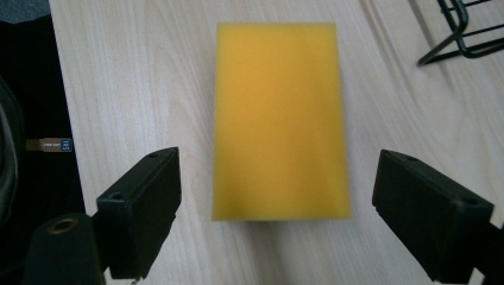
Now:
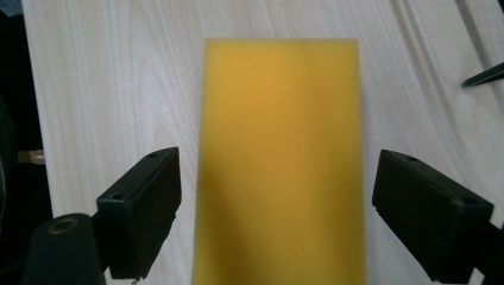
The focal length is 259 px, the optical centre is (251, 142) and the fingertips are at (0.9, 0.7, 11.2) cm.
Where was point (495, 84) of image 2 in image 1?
[441, 64]
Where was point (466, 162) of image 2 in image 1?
[423, 122]
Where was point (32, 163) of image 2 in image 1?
[40, 151]
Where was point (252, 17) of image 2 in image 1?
[249, 11]
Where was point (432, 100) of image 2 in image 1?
[394, 76]
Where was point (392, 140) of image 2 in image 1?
[366, 107]
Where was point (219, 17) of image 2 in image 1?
[222, 12]
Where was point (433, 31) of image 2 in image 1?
[392, 23]
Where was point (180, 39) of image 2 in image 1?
[189, 30]
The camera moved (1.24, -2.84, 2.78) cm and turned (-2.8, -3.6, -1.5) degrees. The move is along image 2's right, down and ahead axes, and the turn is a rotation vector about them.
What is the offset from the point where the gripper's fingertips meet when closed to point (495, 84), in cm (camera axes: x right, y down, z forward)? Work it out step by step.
In image 1: (441, 64)
Lens distortion: small
Corrected for the turn = (441, 64) rotated by (2.8, 3.6, 1.5) degrees = (473, 51)
Disparity in y = 51 - 84 = -33 px
Pixels from centre = 51 - 142 = -91 px
Depth = (focal length * move down - pixels from centre * move ahead) / disparity = (259 * (-2.84) - (-91) * 2.78) / (-33) = (-735.56 - (-252.98)) / (-33) = -482.58 / (-33) = 14.6 cm
Right of the camera = (x - centre x) * depth / focal length = (495 - 251) * 14.6 / 259 = 13.8 cm
Down from the camera = (y - centre y) * depth / focal length = (84 - 142) * 14.6 / 259 = -3.3 cm
From the fingertips = (right, down, depth) - fingertips = (13.8, -3.3, 14.6) - (0.9, 0.7, 11.2) = (12.9, -4.0, 3.4) cm
Between the fingers? no
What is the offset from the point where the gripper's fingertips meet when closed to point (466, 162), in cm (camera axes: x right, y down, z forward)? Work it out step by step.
In image 1: (423, 122)
Lens distortion: small
Corrected for the turn = (423, 122) rotated by (2.8, 3.6, 1.5) degrees = (449, 113)
Disparity in y = 113 - 162 = -49 px
Pixels from centre = 113 - 142 = -29 px
Depth = (focal length * move down - pixels from centre * move ahead) / disparity = (259 * (-2.84) - (-29) * 2.78) / (-49) = (-735.56 - (-80.62)) / (-49) = -654.94 / (-49) = 13.4 cm
Right of the camera = (x - centre x) * depth / focal length = (466 - 251) * 13.4 / 259 = 11.1 cm
Down from the camera = (y - centre y) * depth / focal length = (162 - 142) * 13.4 / 259 = 1.0 cm
From the fingertips = (right, down, depth) - fingertips = (11.1, 1.0, 13.4) - (0.9, 0.7, 11.2) = (10.2, 0.3, 2.2) cm
Between the fingers? no
